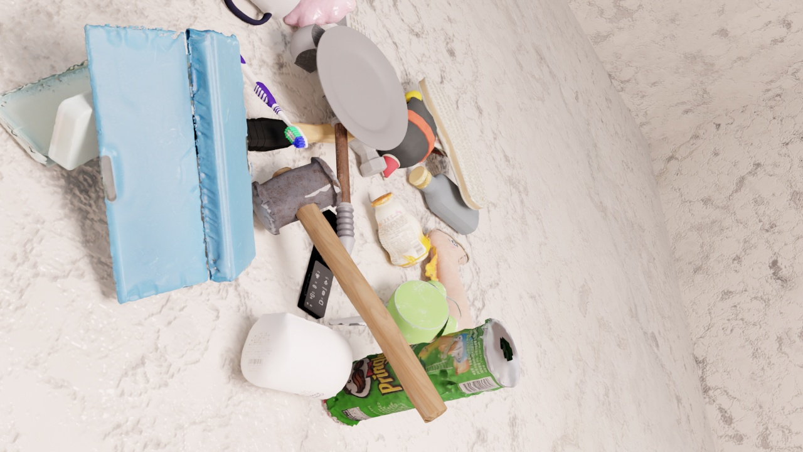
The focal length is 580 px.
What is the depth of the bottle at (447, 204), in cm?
100.5
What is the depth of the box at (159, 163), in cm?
52.5
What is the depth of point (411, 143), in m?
0.859
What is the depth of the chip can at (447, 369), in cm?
63.0
